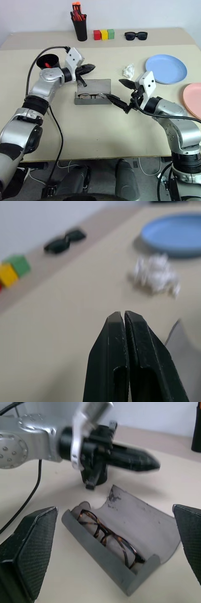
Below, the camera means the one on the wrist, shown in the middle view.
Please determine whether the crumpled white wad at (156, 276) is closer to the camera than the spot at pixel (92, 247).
Yes
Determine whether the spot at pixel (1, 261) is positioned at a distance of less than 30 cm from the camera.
No
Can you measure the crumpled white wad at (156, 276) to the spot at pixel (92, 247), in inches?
9.7 in
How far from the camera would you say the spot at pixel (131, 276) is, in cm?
30.1 cm
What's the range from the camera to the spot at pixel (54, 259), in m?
0.435 m
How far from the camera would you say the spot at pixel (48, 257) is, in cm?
45.8 cm
